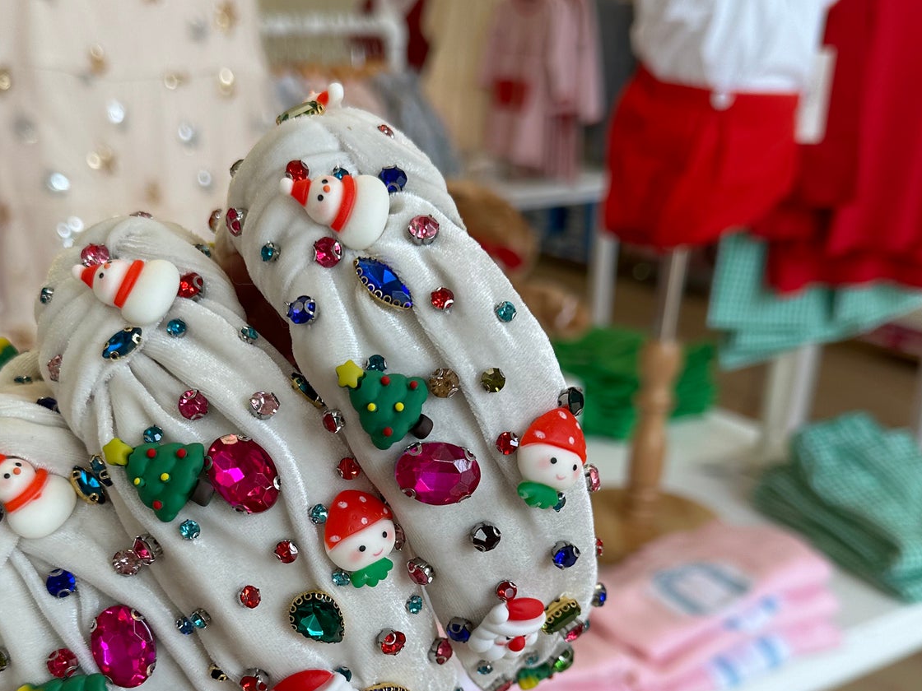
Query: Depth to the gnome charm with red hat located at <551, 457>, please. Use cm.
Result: 26 centimetres
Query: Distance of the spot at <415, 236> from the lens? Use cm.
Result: 26 centimetres
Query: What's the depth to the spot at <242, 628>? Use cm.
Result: 28 centimetres
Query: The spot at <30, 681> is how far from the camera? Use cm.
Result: 28 centimetres
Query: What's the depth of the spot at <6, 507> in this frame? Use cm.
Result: 27 centimetres
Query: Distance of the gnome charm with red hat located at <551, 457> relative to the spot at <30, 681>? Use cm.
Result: 12 centimetres
